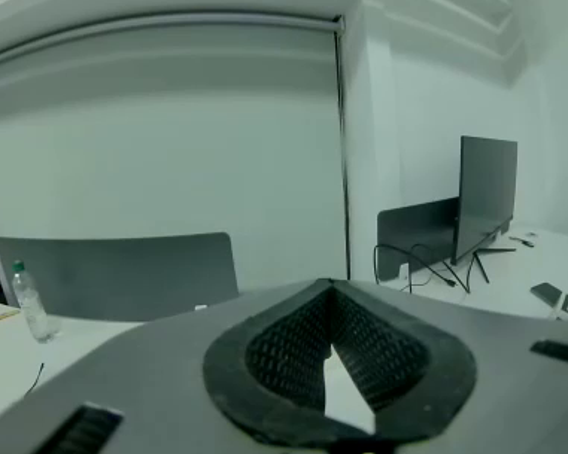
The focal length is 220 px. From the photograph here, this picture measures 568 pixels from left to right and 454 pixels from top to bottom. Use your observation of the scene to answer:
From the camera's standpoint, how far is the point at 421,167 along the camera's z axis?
2.318 feet

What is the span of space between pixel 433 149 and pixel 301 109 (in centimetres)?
54.4

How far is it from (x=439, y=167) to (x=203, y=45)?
104.2cm

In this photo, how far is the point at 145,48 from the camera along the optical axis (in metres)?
0.639

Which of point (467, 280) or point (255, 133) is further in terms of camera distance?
point (255, 133)

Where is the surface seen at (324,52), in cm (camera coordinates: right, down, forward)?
(13.9, -70.3, 72.2)

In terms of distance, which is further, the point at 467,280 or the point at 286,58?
the point at 286,58

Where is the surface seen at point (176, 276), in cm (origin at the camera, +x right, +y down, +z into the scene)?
(-27.8, 13.4, 59.1)

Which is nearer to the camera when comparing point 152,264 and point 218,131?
point 152,264

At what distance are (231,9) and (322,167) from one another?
737 millimetres

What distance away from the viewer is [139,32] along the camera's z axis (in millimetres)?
614

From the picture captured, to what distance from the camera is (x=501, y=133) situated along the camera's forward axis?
74.4cm

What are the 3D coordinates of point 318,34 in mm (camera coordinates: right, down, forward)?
(109, -780, 697)

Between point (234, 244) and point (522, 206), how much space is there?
4.944 ft

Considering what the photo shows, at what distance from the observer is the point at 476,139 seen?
1.449 ft

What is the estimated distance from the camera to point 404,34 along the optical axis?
1.846 ft

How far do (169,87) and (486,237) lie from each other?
1.274 metres

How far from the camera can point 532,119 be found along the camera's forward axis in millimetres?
651

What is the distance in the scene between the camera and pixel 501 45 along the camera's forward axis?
2.012ft

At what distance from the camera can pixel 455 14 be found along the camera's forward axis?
1.785 ft

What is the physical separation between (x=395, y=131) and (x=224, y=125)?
0.611m
